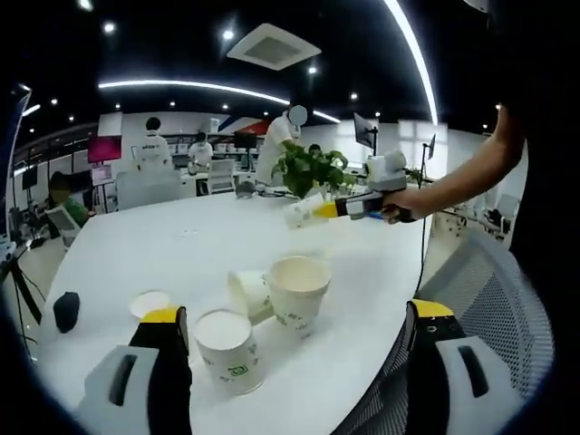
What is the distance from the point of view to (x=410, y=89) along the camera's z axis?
2.96 metres

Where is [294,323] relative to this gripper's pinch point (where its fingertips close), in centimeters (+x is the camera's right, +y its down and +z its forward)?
(0.2, 7.9, 8.6)

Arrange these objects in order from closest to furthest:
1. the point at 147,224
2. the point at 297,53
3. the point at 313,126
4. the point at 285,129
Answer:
the point at 147,224, the point at 285,129, the point at 297,53, the point at 313,126

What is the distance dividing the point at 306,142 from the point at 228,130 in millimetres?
2791

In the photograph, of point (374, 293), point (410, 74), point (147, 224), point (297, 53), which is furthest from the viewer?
point (410, 74)

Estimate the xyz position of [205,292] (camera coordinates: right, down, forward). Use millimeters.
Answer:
(-159, 134, 298)

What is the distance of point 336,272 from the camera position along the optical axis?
390 millimetres

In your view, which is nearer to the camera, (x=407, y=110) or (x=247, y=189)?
(x=247, y=189)

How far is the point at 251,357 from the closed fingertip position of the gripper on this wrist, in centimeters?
8.6

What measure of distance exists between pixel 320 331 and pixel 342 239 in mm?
356

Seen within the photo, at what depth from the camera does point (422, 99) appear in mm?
3187

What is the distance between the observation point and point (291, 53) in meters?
1.94

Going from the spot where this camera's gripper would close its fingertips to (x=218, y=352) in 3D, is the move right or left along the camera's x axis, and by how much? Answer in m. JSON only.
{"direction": "left", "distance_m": 0.058}

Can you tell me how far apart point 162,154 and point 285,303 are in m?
2.43

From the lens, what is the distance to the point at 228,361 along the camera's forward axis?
120mm

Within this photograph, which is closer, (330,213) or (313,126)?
(330,213)

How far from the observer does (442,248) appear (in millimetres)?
2118

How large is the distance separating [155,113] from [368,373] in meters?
5.91

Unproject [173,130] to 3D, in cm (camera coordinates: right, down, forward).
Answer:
(-328.3, -234.8, 406.7)

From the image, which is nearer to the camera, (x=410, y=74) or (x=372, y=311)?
(x=372, y=311)

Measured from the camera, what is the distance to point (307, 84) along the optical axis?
3.65 m

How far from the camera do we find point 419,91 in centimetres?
289.2

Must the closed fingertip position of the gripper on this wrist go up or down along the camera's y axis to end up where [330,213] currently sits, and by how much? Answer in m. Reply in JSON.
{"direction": "up", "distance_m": 0.058}

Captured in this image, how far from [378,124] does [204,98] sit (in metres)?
5.13

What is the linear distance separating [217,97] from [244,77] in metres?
1.55

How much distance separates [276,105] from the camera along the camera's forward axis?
5.29 meters

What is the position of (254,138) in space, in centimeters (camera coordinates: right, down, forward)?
(-94.3, -186.1, 417.7)
